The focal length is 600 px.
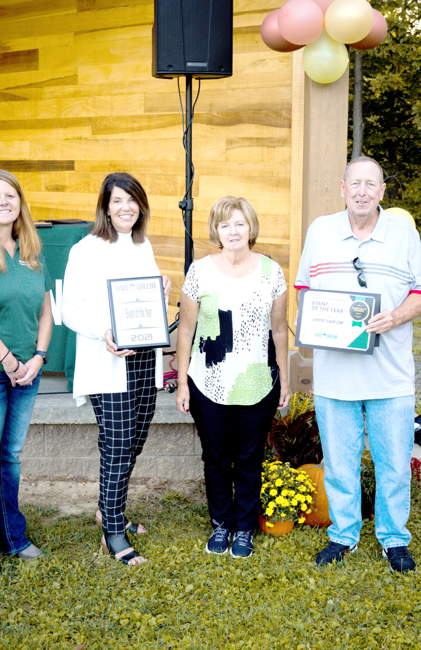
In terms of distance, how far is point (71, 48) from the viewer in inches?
246

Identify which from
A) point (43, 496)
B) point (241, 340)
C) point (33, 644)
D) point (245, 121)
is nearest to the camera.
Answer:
point (33, 644)

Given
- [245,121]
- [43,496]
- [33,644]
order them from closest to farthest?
[33,644], [43,496], [245,121]

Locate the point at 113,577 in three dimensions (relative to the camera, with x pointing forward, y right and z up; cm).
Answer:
(270, -44, -114)

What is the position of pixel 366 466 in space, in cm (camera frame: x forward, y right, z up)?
(343, 90, -81)

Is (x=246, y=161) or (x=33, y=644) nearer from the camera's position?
(x=33, y=644)

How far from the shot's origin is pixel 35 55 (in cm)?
654

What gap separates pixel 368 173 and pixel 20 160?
208 inches

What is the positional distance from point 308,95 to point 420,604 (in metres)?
3.11

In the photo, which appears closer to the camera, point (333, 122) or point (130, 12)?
point (333, 122)

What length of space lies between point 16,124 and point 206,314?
5096mm

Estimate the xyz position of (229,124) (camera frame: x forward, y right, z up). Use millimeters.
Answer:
(5283, 163, 1751)

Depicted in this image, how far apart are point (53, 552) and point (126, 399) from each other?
3.01ft

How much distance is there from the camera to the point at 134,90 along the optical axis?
587 centimetres

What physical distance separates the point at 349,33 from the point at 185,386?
2330 millimetres

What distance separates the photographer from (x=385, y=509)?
8.86 feet

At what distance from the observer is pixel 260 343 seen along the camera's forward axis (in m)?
2.69

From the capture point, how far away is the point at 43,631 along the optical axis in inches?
91.5

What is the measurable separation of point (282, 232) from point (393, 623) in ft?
11.2

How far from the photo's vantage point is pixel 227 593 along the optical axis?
253 centimetres

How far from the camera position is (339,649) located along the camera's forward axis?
7.20 ft

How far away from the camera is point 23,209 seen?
2661 millimetres

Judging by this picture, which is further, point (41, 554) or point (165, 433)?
point (165, 433)
